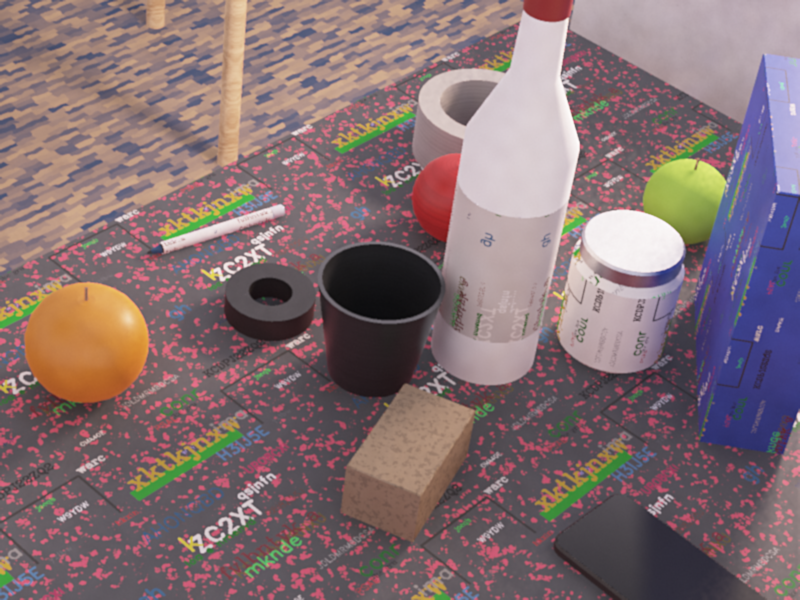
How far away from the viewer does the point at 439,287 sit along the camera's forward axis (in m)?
1.171

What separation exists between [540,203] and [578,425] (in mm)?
173

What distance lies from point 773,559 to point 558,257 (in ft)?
1.062

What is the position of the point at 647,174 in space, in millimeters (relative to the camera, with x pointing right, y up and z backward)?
(209, 106, -1439)

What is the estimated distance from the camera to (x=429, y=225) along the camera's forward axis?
51.58 inches

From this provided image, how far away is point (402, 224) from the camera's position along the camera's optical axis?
1.348 meters

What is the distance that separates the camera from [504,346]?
3.913 feet

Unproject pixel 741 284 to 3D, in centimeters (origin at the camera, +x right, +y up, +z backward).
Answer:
(22.5, 1.0, -112.6)

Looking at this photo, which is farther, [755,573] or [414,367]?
[414,367]

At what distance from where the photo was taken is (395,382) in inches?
46.66

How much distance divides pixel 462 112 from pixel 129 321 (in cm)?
43.5

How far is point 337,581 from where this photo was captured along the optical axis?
106.1cm

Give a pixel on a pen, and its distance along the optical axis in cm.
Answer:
(218, 230), 130.5 cm

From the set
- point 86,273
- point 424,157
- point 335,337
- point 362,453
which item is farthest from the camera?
point 424,157

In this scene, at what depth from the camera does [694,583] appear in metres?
1.081

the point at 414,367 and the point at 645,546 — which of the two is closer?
the point at 645,546

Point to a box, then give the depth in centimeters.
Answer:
(755, 277), 109.8 centimeters

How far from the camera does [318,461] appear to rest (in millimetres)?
1138

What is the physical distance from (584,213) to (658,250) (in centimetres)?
19.4
